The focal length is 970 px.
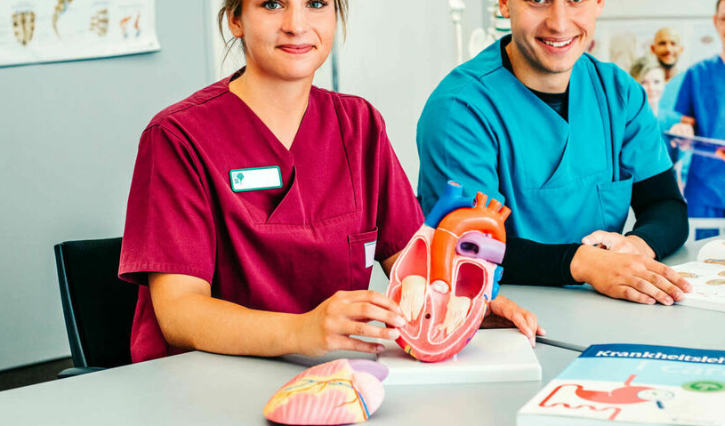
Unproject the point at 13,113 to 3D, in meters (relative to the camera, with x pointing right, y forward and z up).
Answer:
(-1.14, 3.24, 0.33)

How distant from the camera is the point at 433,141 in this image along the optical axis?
6.33 ft

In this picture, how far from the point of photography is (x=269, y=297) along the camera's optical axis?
4.89ft

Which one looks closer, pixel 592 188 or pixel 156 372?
pixel 156 372

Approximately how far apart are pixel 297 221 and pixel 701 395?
73cm

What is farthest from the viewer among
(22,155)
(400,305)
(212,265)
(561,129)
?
(22,155)

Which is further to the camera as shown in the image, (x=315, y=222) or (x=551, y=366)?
(x=315, y=222)

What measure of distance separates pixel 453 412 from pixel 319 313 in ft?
0.76

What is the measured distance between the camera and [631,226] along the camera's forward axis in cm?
271

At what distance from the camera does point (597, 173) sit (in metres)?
1.99

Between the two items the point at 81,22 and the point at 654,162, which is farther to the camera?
the point at 81,22

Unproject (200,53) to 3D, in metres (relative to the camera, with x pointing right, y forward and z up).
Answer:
(-0.60, 3.62, 0.59)

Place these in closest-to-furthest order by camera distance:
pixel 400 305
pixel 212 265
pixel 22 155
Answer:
pixel 400 305 → pixel 212 265 → pixel 22 155

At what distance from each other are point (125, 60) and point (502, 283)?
7.04 feet

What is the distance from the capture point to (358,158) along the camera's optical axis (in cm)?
157

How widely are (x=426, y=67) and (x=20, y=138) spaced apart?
1.64 metres

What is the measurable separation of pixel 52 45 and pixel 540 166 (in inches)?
78.0

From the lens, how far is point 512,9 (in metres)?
2.00

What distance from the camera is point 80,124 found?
3.37 metres

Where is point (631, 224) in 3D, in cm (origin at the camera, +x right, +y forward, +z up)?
(77, 278, -3)

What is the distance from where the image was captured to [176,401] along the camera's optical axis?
111 centimetres

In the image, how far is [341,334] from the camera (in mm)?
1169

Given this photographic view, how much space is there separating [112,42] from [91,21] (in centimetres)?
10
